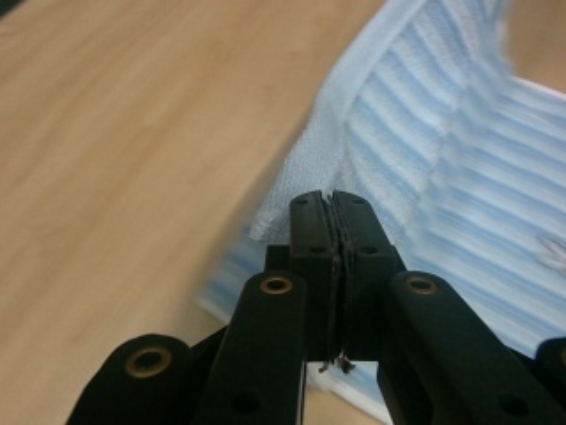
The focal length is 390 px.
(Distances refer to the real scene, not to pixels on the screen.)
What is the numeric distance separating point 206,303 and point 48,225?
120mm

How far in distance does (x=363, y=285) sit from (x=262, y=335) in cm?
3.1

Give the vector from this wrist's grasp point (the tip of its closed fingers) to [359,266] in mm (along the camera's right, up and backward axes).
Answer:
(5, -4, 29)

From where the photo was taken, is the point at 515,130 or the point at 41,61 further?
the point at 41,61

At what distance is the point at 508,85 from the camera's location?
28.5 centimetres

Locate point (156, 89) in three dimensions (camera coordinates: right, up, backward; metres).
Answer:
(-0.098, 0.095, -0.298)

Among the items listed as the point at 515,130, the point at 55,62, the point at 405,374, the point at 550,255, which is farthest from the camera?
the point at 55,62

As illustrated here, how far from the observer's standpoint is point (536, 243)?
231 mm

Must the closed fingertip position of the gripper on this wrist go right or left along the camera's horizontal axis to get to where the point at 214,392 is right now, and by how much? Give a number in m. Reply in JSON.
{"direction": "left", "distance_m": 0.021}

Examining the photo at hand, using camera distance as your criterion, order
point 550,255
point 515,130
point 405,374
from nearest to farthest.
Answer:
1. point 405,374
2. point 550,255
3. point 515,130

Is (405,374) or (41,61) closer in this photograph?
(405,374)

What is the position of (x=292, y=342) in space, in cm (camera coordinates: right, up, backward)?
(0.2, -2.1, -6.1)

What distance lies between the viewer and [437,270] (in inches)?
8.92

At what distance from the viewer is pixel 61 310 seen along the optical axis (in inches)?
8.94

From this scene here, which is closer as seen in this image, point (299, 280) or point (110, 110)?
point (299, 280)

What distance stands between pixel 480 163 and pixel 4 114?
35.0cm

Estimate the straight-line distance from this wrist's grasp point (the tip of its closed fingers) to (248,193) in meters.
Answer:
0.148

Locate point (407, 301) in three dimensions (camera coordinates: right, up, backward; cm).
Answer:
(2.3, -1.6, -7.0)

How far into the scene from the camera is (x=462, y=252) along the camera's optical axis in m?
0.231

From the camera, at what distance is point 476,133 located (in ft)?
0.876

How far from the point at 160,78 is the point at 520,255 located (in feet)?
0.931

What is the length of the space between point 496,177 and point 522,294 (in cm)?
7.8

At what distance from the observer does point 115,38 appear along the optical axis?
1.069 feet

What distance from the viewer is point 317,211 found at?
11.4 centimetres

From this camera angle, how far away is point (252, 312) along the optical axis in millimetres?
68

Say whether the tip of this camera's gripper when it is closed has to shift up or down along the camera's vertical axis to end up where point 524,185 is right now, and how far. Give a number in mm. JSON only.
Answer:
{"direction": "up", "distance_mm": 26}

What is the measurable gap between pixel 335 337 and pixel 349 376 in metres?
0.133
